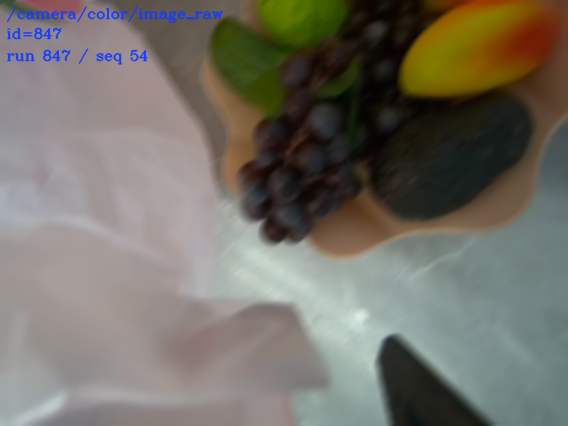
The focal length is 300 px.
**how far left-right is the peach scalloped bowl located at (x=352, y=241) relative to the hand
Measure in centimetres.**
Roughly 7.4 cm right.

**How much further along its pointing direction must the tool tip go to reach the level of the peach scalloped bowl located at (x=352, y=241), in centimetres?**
Roughly 10.3 cm.

